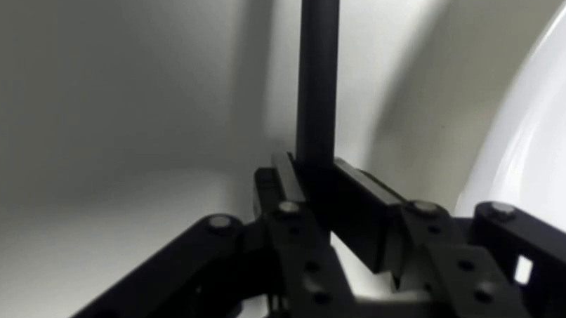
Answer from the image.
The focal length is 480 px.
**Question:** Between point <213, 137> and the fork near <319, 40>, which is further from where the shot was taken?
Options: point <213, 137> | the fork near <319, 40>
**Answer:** point <213, 137>

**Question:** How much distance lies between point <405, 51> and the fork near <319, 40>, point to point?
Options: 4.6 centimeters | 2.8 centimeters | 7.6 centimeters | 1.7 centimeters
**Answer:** 4.6 centimeters

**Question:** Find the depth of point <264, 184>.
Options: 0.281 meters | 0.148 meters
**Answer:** 0.148 meters

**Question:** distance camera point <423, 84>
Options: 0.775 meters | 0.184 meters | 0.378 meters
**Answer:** 0.184 meters

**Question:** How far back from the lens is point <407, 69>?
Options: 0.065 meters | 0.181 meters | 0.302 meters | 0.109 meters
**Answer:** 0.181 meters

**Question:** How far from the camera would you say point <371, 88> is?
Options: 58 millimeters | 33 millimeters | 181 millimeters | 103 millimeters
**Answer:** 181 millimeters

